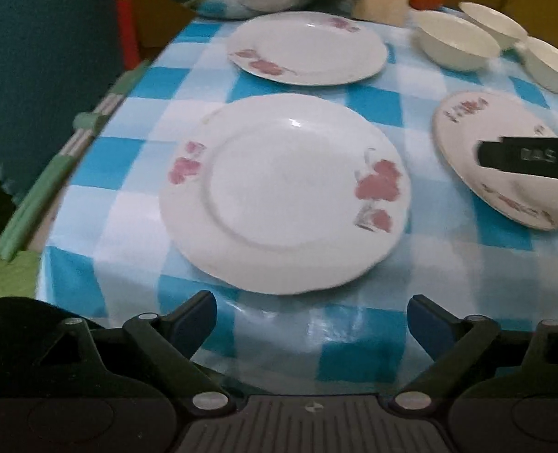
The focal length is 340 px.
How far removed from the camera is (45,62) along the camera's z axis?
0.508 metres

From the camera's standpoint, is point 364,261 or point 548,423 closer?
point 548,423

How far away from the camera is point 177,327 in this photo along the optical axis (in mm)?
112

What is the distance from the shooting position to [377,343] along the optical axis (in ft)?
0.619

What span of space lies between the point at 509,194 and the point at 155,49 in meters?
0.807

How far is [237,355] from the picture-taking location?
190mm

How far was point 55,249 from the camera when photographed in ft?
0.736

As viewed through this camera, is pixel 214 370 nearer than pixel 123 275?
Yes

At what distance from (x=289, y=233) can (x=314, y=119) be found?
4.19 inches

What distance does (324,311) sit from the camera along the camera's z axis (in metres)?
0.199

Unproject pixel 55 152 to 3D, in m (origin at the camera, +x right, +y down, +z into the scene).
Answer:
(-0.503, -0.160, 0.639)

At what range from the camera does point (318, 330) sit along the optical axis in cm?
19.3

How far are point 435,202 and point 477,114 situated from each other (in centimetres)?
13.2

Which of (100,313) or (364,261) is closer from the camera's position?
(364,261)

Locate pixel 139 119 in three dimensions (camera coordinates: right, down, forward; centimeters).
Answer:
(-13.2, -9.8, 29.2)

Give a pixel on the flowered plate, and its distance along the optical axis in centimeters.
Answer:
[476, 127], 28.2 centimeters

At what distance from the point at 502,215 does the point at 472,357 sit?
0.705 feet

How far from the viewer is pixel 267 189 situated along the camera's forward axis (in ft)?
0.785
